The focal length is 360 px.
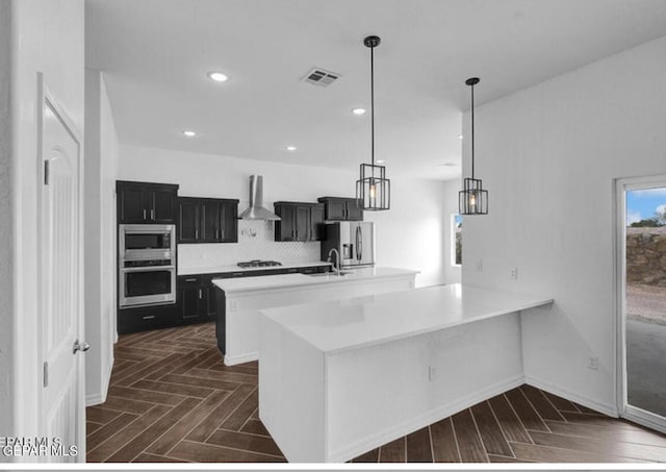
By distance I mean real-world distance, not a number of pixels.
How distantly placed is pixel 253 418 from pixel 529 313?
2.63 meters

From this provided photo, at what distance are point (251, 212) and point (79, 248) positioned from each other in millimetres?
4183

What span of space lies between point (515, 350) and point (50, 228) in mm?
3638

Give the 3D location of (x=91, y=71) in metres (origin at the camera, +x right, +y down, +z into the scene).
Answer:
(-1.98, -1.34, 2.93)

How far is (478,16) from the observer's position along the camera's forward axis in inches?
90.0

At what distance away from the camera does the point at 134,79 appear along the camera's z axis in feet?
10.3

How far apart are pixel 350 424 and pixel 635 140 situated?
290cm

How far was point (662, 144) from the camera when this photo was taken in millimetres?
2533

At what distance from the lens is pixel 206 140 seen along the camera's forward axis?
513 cm

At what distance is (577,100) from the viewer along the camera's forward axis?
299 cm

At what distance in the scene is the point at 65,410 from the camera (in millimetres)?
1718

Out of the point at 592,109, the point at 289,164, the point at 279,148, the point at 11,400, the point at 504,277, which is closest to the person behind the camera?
the point at 11,400

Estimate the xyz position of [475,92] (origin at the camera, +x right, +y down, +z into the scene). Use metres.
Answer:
(1.35, -1.37, 3.42)

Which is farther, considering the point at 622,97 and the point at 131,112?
the point at 131,112

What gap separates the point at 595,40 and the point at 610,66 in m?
0.38

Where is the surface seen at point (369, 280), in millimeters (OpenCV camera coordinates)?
(499, 604, 4844)

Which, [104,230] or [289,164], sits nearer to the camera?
[104,230]

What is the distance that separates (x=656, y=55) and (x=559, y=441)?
2.81 m

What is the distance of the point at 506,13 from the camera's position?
2258 mm

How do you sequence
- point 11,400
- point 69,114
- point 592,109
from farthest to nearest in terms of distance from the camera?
point 592,109, point 69,114, point 11,400

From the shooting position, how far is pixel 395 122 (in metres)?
4.32

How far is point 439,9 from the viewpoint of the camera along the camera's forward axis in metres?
2.22

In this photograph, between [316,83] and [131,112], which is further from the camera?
[131,112]
